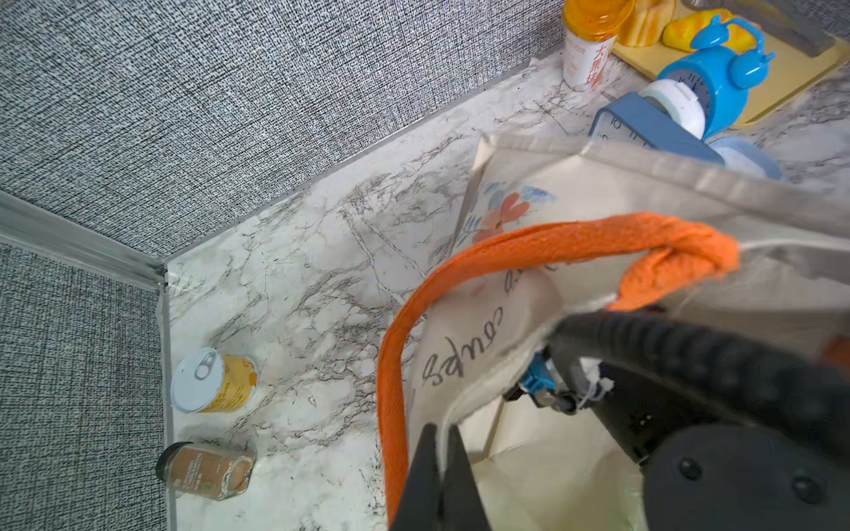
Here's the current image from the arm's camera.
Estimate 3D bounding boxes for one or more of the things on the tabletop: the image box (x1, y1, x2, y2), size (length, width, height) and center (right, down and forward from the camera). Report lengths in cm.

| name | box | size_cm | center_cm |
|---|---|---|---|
| brown spice jar | [156, 442, 255, 500] | [10.8, 4.8, 4.5] | [-26.8, 23.4, 37.7] |
| yellow tin can | [171, 347, 259, 413] | [7.8, 6.8, 6.1] | [-27.4, 14.6, 40.7] |

